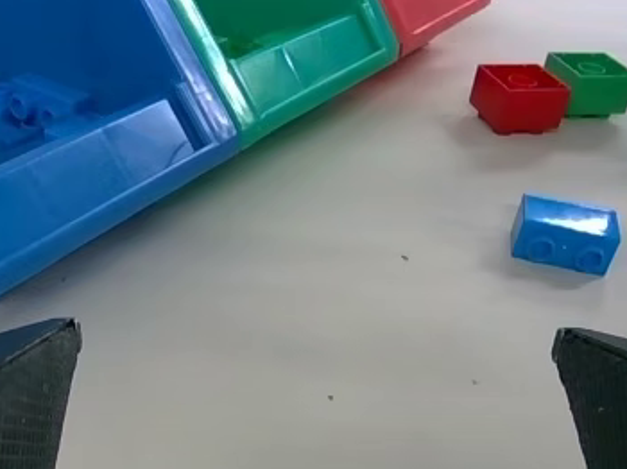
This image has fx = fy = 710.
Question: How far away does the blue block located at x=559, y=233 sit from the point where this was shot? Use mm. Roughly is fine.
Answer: 231 mm.

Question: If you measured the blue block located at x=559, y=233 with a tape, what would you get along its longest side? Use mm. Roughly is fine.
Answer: 34 mm.

